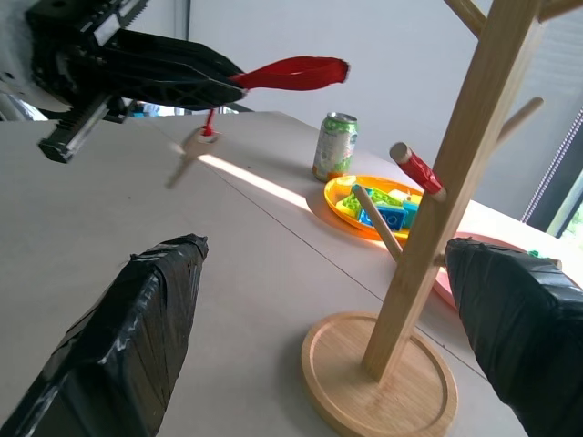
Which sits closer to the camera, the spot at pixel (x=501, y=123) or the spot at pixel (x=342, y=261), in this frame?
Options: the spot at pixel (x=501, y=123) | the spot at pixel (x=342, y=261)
the spot at pixel (x=501, y=123)
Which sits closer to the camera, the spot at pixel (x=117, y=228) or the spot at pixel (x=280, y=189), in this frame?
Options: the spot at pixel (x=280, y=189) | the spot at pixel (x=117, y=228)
the spot at pixel (x=117, y=228)
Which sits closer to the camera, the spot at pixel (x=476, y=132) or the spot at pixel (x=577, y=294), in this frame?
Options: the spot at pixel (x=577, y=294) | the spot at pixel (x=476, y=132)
the spot at pixel (x=577, y=294)
